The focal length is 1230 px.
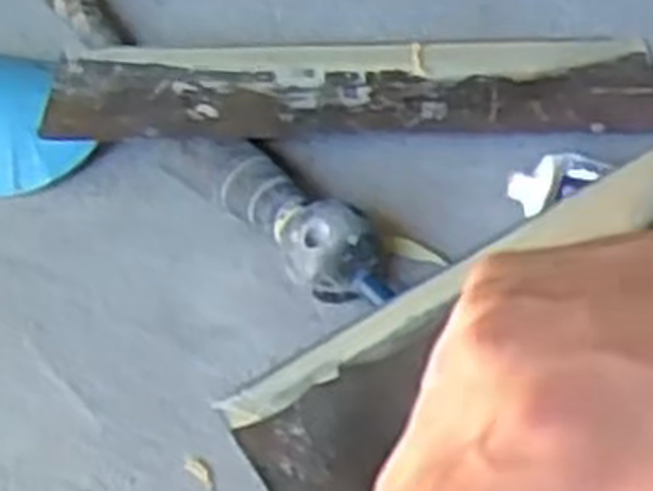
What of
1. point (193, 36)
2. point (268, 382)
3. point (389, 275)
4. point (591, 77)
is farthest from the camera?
point (193, 36)

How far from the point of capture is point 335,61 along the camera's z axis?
68.8cm

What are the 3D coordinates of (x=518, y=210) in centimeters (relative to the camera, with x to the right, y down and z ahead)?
(9.6, -1.8, 61.6)

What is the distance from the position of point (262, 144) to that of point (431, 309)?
135 mm

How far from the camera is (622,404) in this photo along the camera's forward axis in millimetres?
273

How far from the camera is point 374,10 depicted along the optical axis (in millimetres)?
725

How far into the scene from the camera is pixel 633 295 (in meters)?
0.292

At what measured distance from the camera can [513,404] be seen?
10.97 inches

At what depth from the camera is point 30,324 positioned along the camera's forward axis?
0.610 meters

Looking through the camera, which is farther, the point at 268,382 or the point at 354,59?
the point at 354,59

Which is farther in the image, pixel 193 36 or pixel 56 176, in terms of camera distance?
pixel 193 36

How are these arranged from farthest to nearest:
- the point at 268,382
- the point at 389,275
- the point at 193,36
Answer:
1. the point at 193,36
2. the point at 389,275
3. the point at 268,382

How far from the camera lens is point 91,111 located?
2.140 feet

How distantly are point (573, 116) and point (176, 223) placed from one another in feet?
0.711

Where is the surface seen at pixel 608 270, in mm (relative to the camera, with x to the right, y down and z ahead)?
(69, 6, 303)

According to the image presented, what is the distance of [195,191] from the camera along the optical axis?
64.2 centimetres

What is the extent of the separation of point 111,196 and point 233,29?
151mm

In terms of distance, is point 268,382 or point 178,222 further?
point 178,222

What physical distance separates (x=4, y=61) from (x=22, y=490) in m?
0.259

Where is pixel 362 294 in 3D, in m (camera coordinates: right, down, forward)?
(0.017, 0.023, 0.584)

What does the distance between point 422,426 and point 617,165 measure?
35.0 centimetres

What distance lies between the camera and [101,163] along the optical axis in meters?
0.666
